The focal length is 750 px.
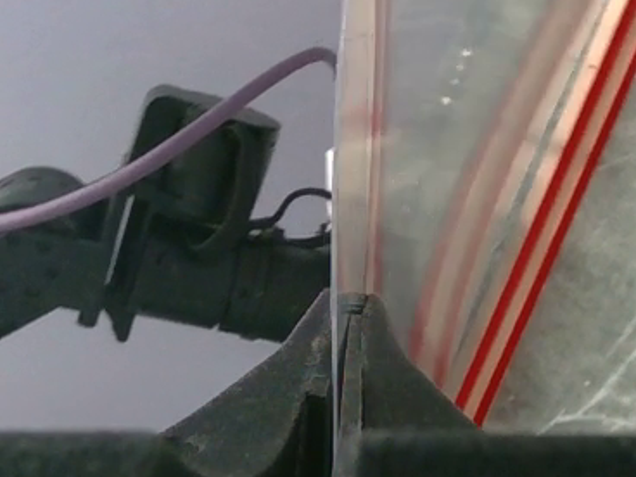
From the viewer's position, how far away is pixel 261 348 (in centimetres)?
77.7

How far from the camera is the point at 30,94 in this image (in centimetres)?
63.5

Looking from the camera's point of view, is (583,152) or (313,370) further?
(583,152)

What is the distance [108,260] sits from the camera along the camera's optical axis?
1.250 feet

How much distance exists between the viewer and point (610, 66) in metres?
0.391

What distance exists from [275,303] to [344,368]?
305mm

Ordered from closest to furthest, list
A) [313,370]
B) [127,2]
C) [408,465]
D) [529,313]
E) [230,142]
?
[408,465] < [313,370] < [230,142] < [529,313] < [127,2]

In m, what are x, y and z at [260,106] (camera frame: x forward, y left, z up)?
(0.665, 0.050, 0.117)

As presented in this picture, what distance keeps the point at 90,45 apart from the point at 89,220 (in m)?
0.300

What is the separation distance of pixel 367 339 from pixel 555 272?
312 millimetres

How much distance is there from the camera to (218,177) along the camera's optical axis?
0.378 meters

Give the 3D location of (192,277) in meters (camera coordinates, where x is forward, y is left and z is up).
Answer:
(0.395, 0.064, -0.020)

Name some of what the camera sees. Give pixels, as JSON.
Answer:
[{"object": "clear pane", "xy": [446, 61]}]

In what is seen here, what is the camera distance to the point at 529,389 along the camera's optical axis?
1.305 ft

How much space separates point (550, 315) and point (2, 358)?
1.793 feet

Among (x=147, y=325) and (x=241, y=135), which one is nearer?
(x=241, y=135)

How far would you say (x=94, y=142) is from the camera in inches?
25.86

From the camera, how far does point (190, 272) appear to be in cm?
39.3
